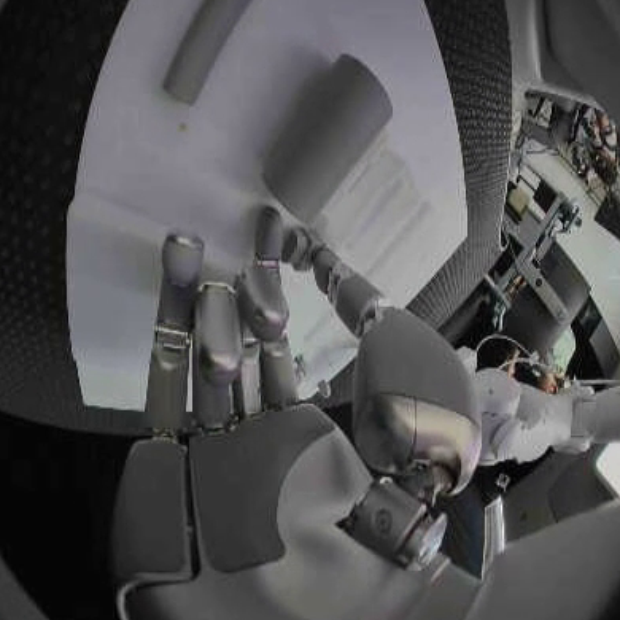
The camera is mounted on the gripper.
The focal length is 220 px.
distance from camera to the point at column 126, row 274	9.9 centimeters
depth reading for the broad block at column 328, row 134	7.1 centimeters
nearer to lens (the point at column 258, row 178 / the point at column 374, row 220)	the point at column 258, row 178
the point at column 428, row 113 range from camera	11.0 centimeters
